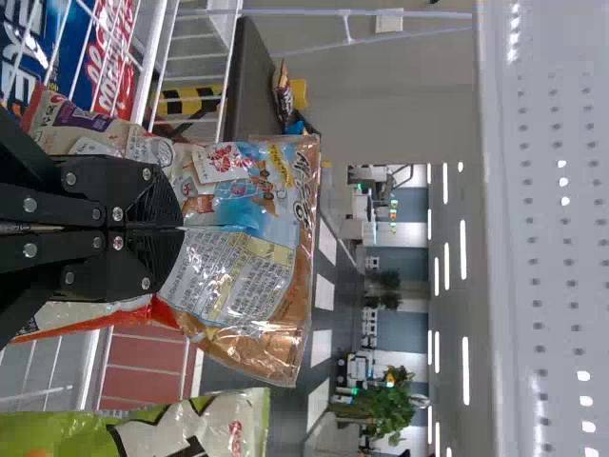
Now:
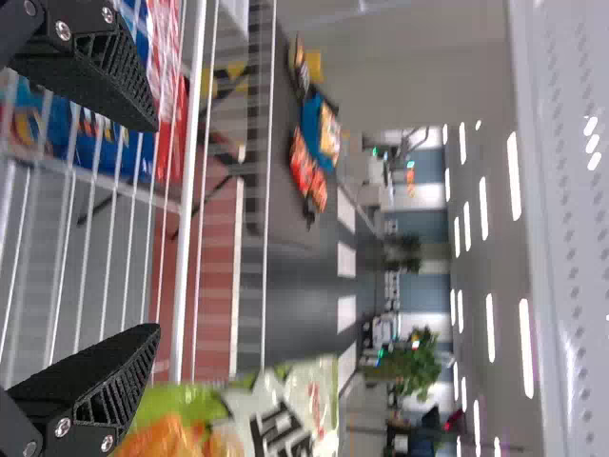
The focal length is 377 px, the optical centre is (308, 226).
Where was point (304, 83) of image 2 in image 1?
[288, 107]
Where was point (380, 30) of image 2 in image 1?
[366, 63]
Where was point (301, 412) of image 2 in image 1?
[216, 452]
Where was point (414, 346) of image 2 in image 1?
[389, 385]
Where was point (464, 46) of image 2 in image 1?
[447, 85]
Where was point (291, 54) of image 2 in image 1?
[275, 79]
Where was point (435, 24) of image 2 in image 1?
[420, 61]
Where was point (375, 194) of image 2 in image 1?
[358, 228]
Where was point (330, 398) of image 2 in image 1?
[256, 438]
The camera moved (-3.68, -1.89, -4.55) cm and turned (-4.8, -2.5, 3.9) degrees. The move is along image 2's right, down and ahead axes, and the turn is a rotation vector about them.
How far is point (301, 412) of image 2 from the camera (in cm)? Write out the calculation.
Same point in image 1: (216, 452)
Lens distortion: small
With the camera's turn undone = (216, 452) rotated by (4.8, 2.5, -3.9) degrees = (251, 414)
Parallax in x = 251 − 301 = -50 px
Pixels from centre = 251 − 308 = -57 px
Depth = (focal length × move right − pixels from centre × move ahead) / parallax = (377 × (-3.68) − (-57) × (-4.55)) / (-50) = (-1387.36 − 259.35) / (-50) = -1646.71 / (-50) = 32.9 cm
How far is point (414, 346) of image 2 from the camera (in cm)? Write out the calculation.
Same point in image 1: (389, 385)
Lens distortion: small
With the camera's turn undone = (389, 385) rotated by (4.8, 2.5, -3.9) degrees = (413, 344)
Parallax in y = 344 − 346 = -2 px, too small to triangulate
Depth by eye ≈ 686.6 cm
